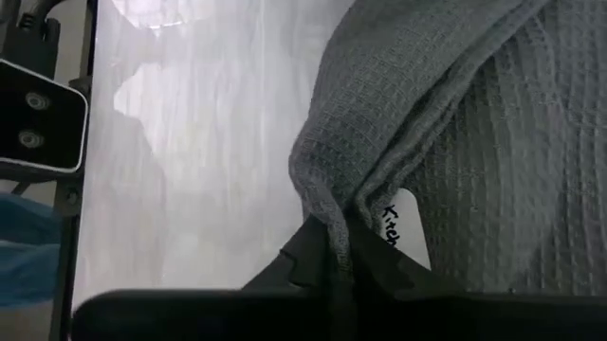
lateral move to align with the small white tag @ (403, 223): Right: 22 millimeters.
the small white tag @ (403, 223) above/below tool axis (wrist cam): Up: 5 millimeters.
